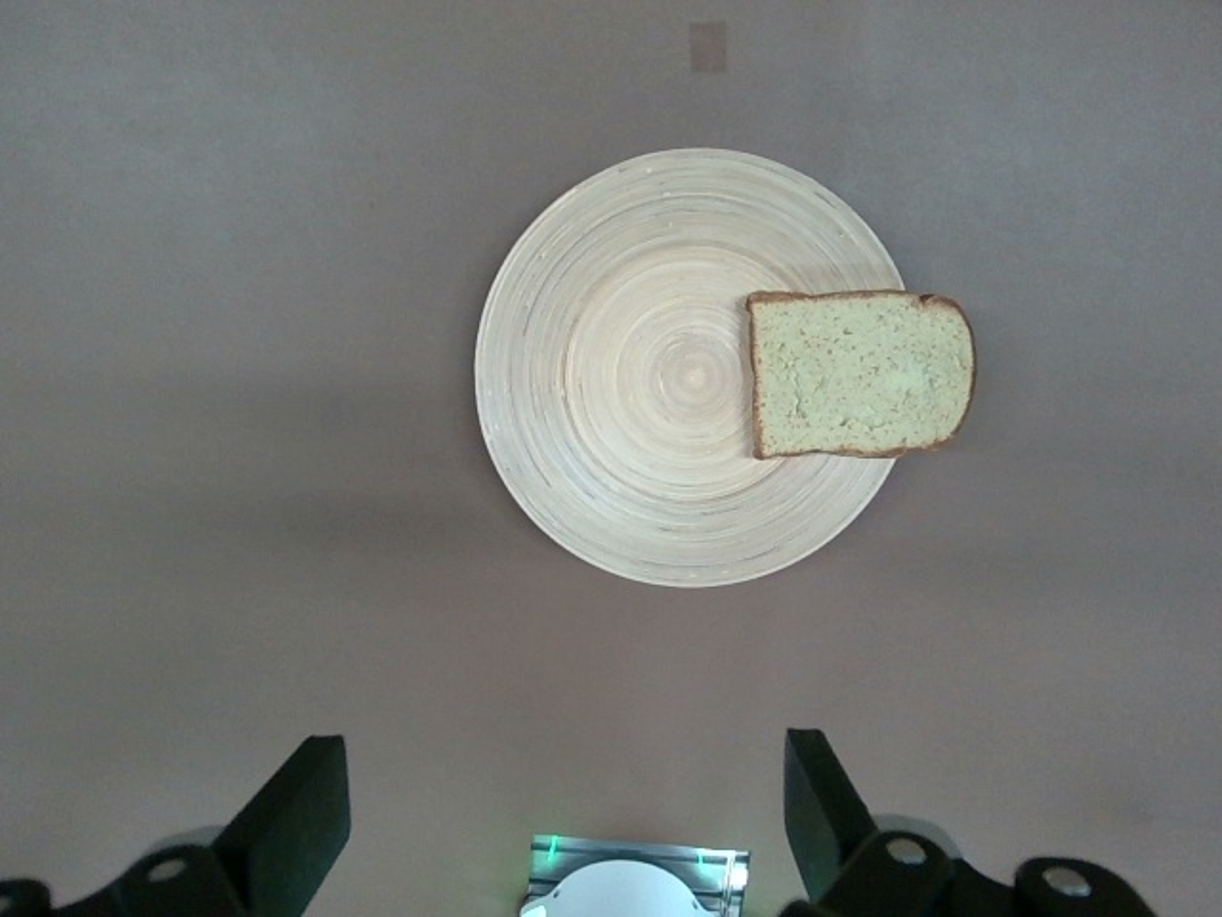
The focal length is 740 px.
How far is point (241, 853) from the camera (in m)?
0.113
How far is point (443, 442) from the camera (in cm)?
57.0
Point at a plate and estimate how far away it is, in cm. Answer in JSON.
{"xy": [613, 362], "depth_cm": 53.6}
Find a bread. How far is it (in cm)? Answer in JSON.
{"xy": [867, 371], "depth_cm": 48.9}
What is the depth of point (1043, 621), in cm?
59.0
